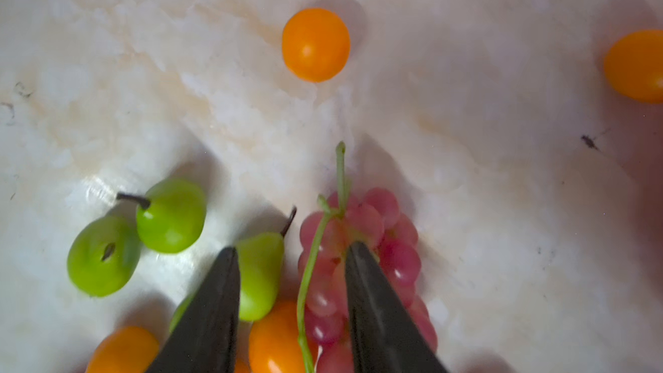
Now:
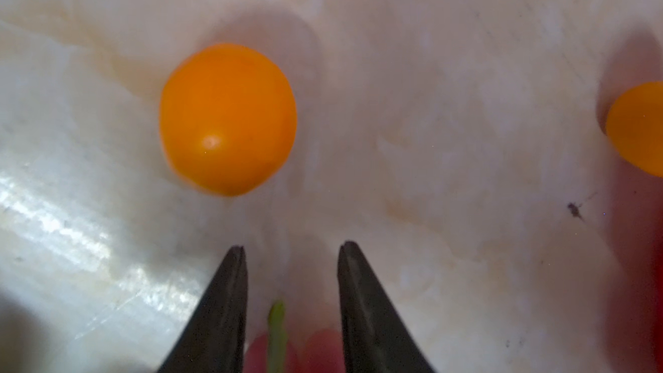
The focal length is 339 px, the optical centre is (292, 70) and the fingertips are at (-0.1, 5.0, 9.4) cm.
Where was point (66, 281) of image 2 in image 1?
[233, 142]
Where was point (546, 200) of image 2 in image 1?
[557, 129]
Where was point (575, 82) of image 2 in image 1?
[568, 38]
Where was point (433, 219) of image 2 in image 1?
[457, 133]
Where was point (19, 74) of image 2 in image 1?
[217, 32]
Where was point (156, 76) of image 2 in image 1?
[277, 34]
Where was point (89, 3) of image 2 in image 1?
out of view
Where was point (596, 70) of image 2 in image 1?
[587, 29]
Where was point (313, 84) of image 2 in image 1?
[363, 37]
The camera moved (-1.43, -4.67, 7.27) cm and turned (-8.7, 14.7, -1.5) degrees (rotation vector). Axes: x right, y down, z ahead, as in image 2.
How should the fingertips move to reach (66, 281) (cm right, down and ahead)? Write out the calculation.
Same point in image 1: (233, 142)
Lens distortion: small
Corrected for the turn = (233, 142) rotated by (8.7, -14.7, 1.5) degrees = (138, 90)
Shift in y = 90 - 281 = -191 px
Pixels from centre = 90 - 70 = 20 px
Depth = (focal length * move down - pixels from centre * move ahead) / shift = (339 * (-4.67) - 20 * 7.27) / (-191) = (-1583.13 - 145.4) / (-191) = -1728.53 / (-191) = 9.0 cm
Right of the camera ~ -6.0 cm
Down from the camera ~ 5.3 cm
From the fingertips = (right, down, depth) - fingertips = (-6.0, 5.3, 9.0) - (-0.1, 5.0, 9.4) = (-5.9, 0.3, -0.4) cm
Between the fingers? no
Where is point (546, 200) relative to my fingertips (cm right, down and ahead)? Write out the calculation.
Same point in image 1: (557, 129)
Lens distortion: small
Corrected for the turn = (557, 129) rotated by (8.7, -14.7, 1.5) degrees = (435, 77)
Shift in y = 77 - 200 = -123 px
Pixels from centre = 77 - 70 = 7 px
Depth = (focal length * move down - pixels from centre * move ahead) / shift = (339 * (-4.67) - 7 * 7.27) / (-123) = (-1583.13 - 50.89) / (-123) = -1634.02 / (-123) = 13.3 cm
Right of the camera ~ 10.0 cm
Down from the camera ~ 4.8 cm
From the fingertips = (right, down, depth) - fingertips = (10.0, 4.8, 13.3) - (-0.1, 5.0, 9.4) = (10.1, -0.2, 3.9) cm
Between the fingers? no
